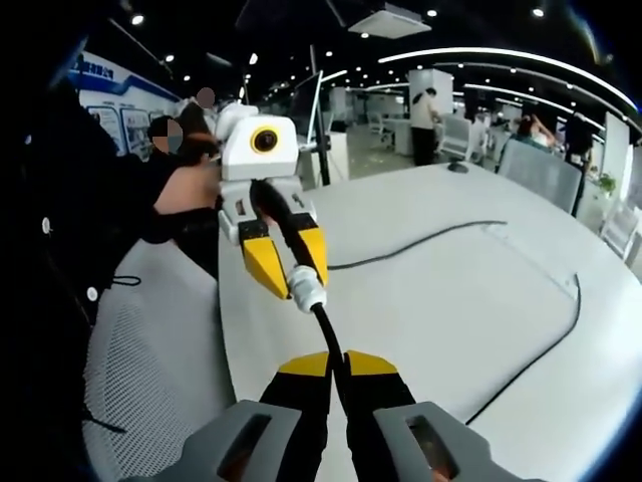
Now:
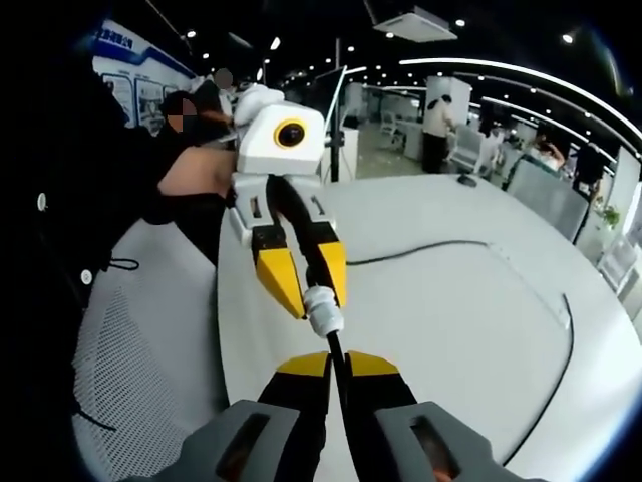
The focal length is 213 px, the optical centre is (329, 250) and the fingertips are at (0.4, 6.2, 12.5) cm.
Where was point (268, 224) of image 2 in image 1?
[252, 219]
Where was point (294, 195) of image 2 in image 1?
[275, 194]
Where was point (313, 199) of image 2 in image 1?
[294, 196]
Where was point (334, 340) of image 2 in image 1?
[326, 328]
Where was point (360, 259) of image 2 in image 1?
[355, 258]
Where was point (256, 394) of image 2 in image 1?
[258, 395]
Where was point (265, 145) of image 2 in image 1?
[244, 153]
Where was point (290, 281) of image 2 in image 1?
[274, 265]
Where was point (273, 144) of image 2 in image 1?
[251, 151]
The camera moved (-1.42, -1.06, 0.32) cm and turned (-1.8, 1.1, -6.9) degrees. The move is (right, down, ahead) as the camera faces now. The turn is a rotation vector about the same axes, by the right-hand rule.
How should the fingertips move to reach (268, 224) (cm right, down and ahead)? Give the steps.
Same point in image 1: (252, 219)
Lens distortion: too large to triangulate
Estimated depth ≈ 15.3 cm
Right of the camera ≈ -4.6 cm
Down from the camera ≈ -1.9 cm
Offset = (right, down, depth) - fingertips = (-4.6, -1.9, 15.3) - (0.4, 6.2, 12.5) = (-5.0, -8.1, 2.8) cm
If I closed now, would that point be between the fingertips? no
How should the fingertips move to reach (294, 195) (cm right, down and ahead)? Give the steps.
Same point in image 1: (275, 194)
Lens distortion: small
Corrected for the turn = (275, 194) rotated by (1.8, -1.1, 6.9) degrees = (278, 180)
Parallax in x = 278 - 294 = -16 px
Pixels from centre = 278 - 329 = -51 px
Depth = (focal length * move right - pixels from centre * move ahead) / parallax = (213 * (-1.42) - (-51) * 0.32) / (-16) = (-302.46 - (-16.32)) / (-16) = -286.14 / (-16) = 17.9 cm
Right of the camera ≈ -3.1 cm
Down from the camera ≈ -4.8 cm
Offset = (right, down, depth) - fingertips = (-3.1, -4.8, 17.9) - (0.4, 6.2, 12.5) = (-3.5, -11.0, 5.4) cm
If I closed now, would that point be between the fingertips? no
